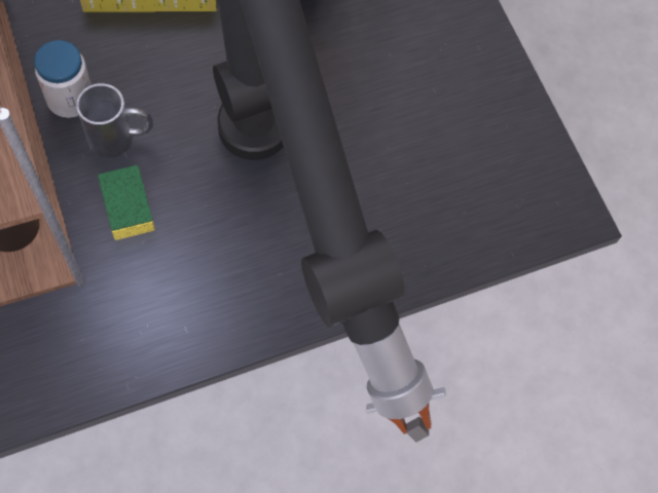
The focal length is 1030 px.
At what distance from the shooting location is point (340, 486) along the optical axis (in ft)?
6.772

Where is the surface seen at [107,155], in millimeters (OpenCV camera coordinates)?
(-324, -133, 1507)

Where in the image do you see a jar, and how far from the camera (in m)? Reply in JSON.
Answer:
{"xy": [61, 76], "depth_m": 1.437}

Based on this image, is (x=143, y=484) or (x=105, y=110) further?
(x=143, y=484)

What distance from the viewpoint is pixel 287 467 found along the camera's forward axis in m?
2.072

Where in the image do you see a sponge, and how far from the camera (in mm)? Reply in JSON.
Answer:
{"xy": [125, 202], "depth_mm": 1446}

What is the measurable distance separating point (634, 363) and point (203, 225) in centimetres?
113.6

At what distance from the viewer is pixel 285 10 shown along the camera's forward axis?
1091 mm

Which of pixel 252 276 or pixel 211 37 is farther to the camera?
pixel 211 37

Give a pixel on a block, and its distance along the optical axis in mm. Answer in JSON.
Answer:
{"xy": [416, 429], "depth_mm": 1233}

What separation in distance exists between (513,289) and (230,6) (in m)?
1.178

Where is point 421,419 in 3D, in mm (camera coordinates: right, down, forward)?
(111, 209, 1243)

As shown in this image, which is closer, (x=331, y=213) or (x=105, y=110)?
(x=331, y=213)

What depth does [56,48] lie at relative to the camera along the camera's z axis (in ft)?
4.768

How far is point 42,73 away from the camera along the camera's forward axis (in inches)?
56.57

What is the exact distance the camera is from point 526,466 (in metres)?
2.101

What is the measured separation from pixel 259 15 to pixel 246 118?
0.373 meters

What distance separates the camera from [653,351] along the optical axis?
2.213 m

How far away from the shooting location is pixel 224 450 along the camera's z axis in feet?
6.818

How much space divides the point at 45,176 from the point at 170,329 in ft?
0.964

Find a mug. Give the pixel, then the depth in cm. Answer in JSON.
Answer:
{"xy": [113, 130], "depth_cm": 144.9}
